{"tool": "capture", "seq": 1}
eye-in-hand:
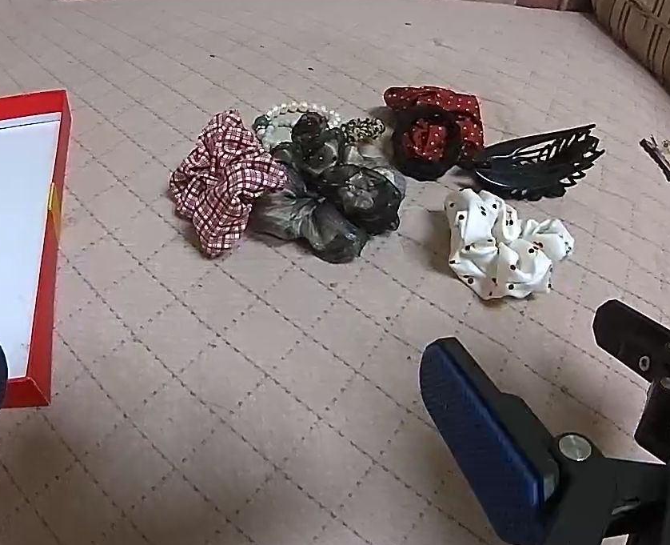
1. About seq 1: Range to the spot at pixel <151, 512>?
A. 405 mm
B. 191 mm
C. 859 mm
B
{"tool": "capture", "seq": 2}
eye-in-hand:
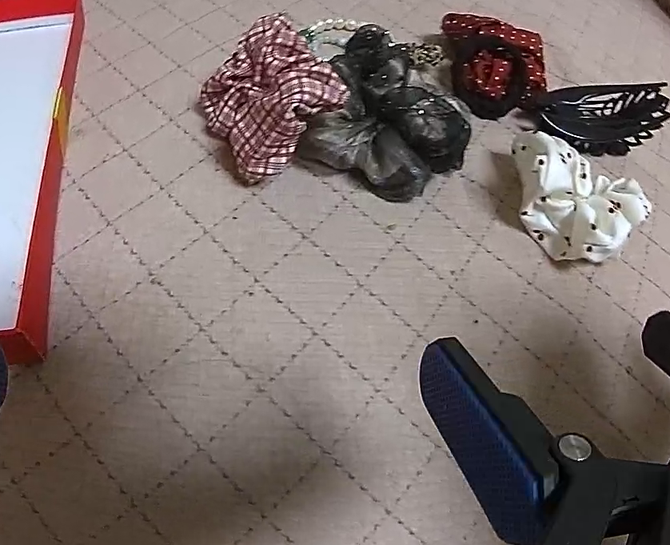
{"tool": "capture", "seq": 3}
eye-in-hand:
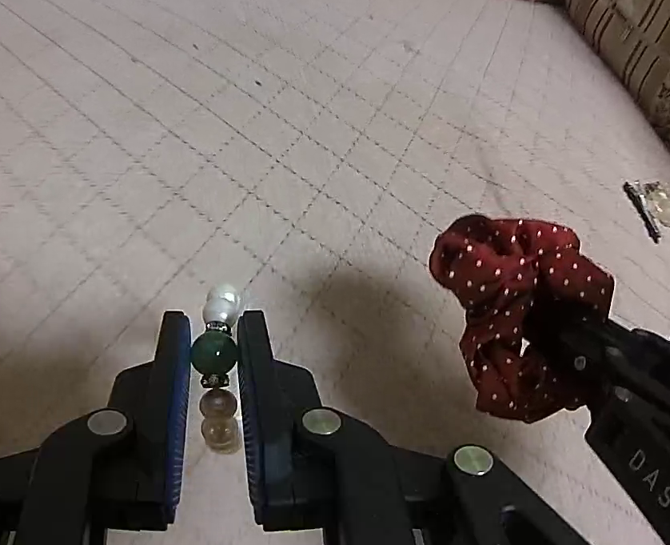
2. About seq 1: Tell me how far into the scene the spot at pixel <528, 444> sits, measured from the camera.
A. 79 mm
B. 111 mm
A
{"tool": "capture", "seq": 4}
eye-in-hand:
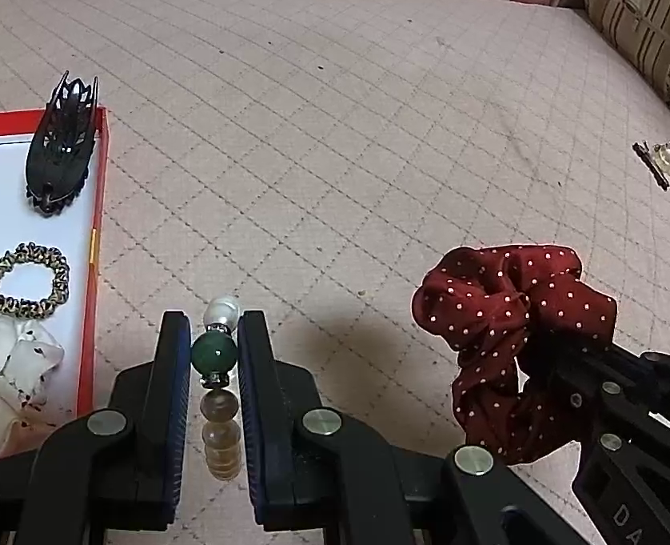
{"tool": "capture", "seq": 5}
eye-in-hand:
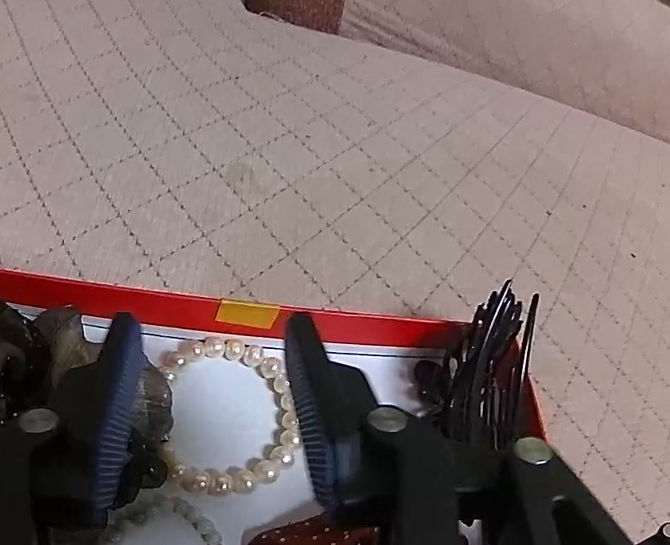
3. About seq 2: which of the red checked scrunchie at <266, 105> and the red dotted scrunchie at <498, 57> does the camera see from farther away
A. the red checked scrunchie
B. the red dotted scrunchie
B
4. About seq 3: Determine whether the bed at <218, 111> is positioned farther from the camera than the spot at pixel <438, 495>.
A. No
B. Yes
B
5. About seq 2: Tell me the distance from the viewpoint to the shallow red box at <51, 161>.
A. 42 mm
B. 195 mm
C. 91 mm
B
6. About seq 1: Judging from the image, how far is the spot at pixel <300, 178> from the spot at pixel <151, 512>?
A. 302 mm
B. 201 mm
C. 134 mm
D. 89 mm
B
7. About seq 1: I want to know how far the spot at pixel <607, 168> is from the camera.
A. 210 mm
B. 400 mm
B
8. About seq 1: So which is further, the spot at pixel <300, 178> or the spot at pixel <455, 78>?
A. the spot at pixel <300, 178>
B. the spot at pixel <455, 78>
B
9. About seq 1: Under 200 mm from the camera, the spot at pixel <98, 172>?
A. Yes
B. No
B
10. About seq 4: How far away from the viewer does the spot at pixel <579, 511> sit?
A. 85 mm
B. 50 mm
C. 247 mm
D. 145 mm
C
